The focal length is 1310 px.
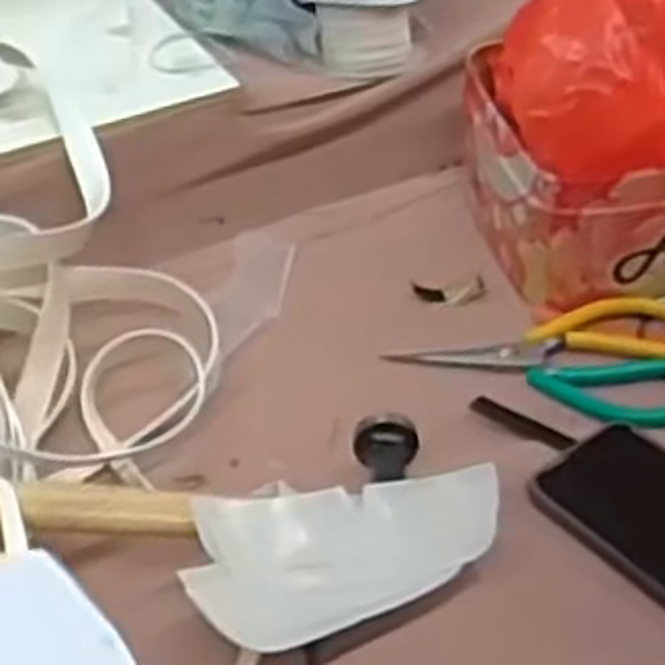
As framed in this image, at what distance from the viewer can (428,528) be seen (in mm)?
609

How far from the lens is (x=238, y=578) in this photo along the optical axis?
58.0 cm

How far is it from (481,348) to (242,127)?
0.23 meters

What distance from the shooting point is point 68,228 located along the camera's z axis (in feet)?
2.59

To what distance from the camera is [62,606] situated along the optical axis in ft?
1.16

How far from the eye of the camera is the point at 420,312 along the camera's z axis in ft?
2.67

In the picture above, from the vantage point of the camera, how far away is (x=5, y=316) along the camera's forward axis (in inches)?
29.87

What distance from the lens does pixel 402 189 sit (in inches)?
35.95

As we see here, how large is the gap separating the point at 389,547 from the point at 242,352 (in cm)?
22.2

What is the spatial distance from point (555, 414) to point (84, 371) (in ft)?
0.89

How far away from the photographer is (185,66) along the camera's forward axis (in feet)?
2.93

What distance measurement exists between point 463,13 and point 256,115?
196mm

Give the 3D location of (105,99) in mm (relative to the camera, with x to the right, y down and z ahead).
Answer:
(-149, -153, 848)

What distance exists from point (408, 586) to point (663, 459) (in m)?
0.17

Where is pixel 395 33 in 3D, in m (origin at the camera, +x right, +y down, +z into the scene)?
(0.046, -0.218, 0.946)

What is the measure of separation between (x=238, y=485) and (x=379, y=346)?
13.4 centimetres

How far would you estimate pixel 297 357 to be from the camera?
30.91 inches

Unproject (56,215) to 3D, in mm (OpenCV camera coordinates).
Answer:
(-170, -72, 800)
